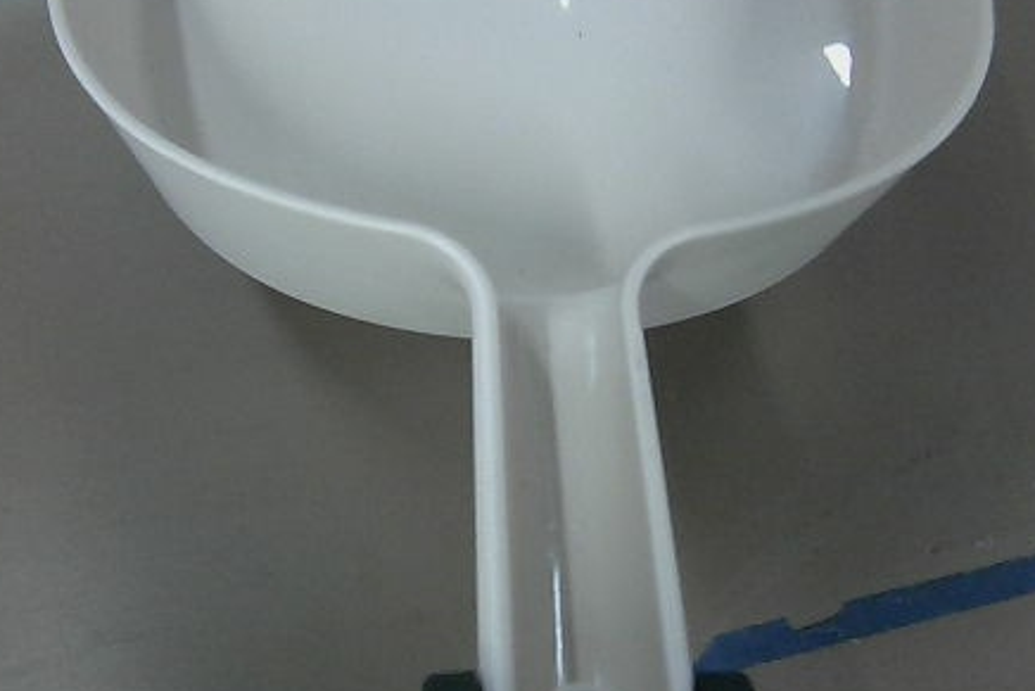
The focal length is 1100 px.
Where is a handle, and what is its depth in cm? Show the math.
Location: (582, 623)
Endpoints: (480, 617), (678, 599)
Apparent size = √((678 − 480)² + (617 − 599)²) = 199 px
Real size ≈ 2.9 cm
Distance from the camera = focal length × real size ÷ apparent size = 1100 × 2.9 ÷ 199 = 16.0 cm
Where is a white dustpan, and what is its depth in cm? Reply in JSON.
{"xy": [540, 117], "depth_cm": 29.4}
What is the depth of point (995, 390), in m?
0.309
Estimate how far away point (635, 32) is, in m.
0.296
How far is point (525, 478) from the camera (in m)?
0.186
